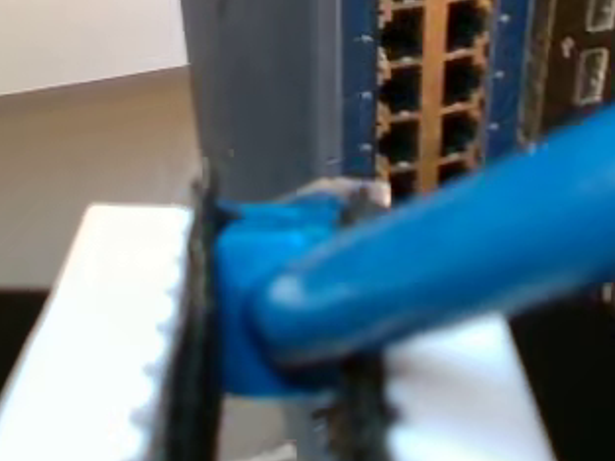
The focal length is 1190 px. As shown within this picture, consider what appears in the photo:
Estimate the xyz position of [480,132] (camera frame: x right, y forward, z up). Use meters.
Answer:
(0.040, 0.276, 0.023)

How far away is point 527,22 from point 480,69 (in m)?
0.01

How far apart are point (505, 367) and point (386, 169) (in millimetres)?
195

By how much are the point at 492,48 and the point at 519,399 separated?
0.19m

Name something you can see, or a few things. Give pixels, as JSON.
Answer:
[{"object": "cable", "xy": [592, 201]}]

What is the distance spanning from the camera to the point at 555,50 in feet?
0.86

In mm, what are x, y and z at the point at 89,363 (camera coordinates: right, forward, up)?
(-15, 85, -9)

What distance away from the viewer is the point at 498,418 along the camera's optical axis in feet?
0.26

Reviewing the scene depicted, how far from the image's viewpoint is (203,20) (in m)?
0.41

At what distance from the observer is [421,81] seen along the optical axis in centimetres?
26.6

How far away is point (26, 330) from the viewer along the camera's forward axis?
3.55 inches

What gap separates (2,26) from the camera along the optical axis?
301.4cm

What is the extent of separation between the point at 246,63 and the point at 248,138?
1.10 inches

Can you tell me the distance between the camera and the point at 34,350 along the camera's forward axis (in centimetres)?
8.7

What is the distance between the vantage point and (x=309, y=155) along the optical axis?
295mm
